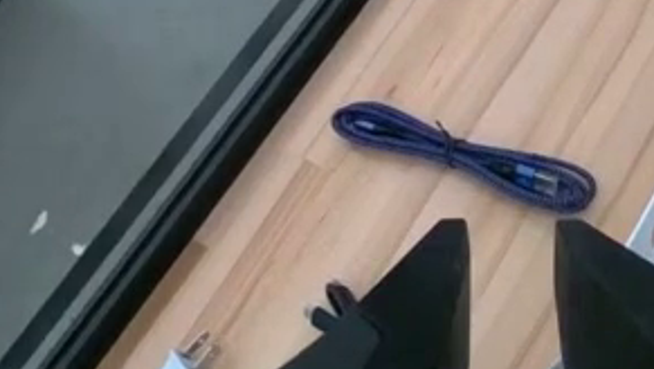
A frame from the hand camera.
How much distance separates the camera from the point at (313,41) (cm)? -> 49.0 centimetres
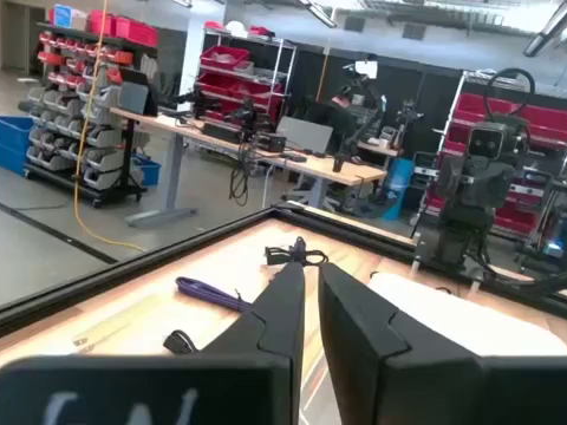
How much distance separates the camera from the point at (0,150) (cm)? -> 325.7 centimetres
